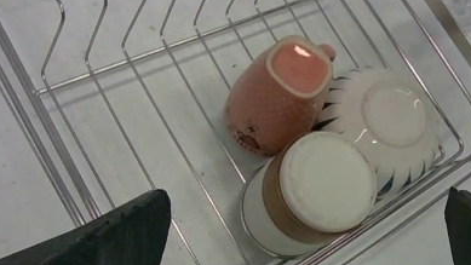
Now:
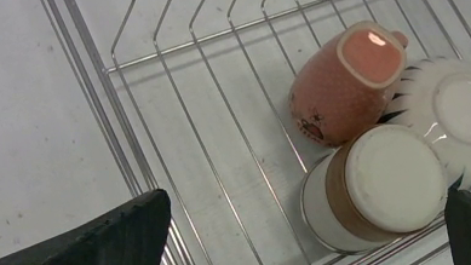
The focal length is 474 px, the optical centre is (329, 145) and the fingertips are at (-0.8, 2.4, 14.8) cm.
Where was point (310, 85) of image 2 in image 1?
[244, 98]
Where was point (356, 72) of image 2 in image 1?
[285, 84]
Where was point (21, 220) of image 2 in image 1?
out of view
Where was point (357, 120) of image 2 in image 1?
[290, 129]
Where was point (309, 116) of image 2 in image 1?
[244, 128]
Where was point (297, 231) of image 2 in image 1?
[239, 241]
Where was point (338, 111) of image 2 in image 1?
[271, 122]
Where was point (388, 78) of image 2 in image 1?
[316, 87]
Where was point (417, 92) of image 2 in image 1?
[346, 100]
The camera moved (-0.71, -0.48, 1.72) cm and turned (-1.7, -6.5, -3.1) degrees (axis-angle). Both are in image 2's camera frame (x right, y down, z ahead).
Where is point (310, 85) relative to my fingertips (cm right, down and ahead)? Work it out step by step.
In image 1: (244, 98)
Lens distortion: small, but there's too little parallax to triangulate reliably
Depth by eye ≈ 31.5 cm
Right of the camera = (x - centre x) * depth / focal length = (310 - 329) * 31.5 / 474 = -1.3 cm
Down from the camera = (y - centre y) * depth / focal length = (85 - 145) * 31.5 / 474 = -4.0 cm
Offset = (right, down, depth) - fingertips = (-1.3, -4.0, 31.5) - (-0.8, 2.4, 14.8) = (-0.5, -6.4, 16.7) cm
If I closed now, would that point be between the fingertips? no
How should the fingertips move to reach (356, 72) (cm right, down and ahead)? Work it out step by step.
In image 1: (285, 84)
Lens distortion: small
Without the rotation = (285, 84) rotated by (1.7, 6.5, 3.1) degrees = (343, 69)
Shift in x = 343 - 356 = -13 px
Pixels from centre = 343 - 329 = 14 px
Depth = (focal length * move right - pixels from centre * move ahead) / shift = (474 * (-0.71) - 14 * 1.72) / (-13) = (-336.54 - 24.08) / (-13) = -360.62 / (-13) = 27.7 cm
Right of the camera = (x - centre x) * depth / focal length = (356 - 329) * 27.7 / 474 = 1.6 cm
Down from the camera = (y - centre y) * depth / focal length = (72 - 145) * 27.7 / 474 = -4.3 cm
Offset = (right, down, depth) - fingertips = (1.6, -4.3, 27.7) - (-0.8, 2.4, 14.8) = (2.4, -6.7, 12.9) cm
If I closed now, would that point be between the fingertips? no
